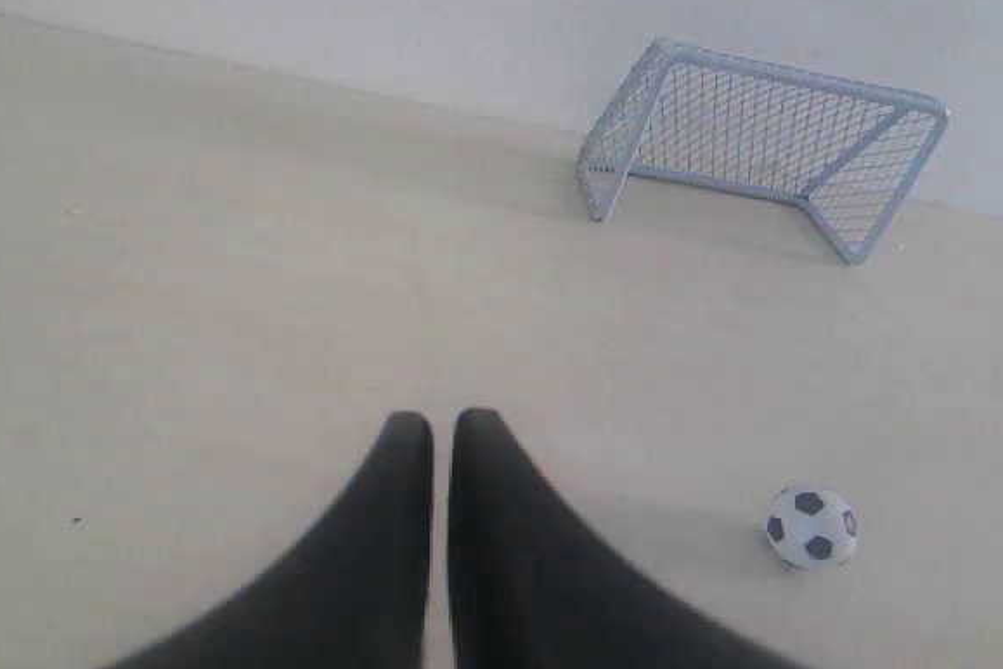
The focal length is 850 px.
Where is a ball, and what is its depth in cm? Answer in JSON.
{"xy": [813, 522], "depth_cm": 34.3}
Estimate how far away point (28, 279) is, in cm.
40.1
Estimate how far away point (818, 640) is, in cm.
33.4
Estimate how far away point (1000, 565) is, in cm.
39.1
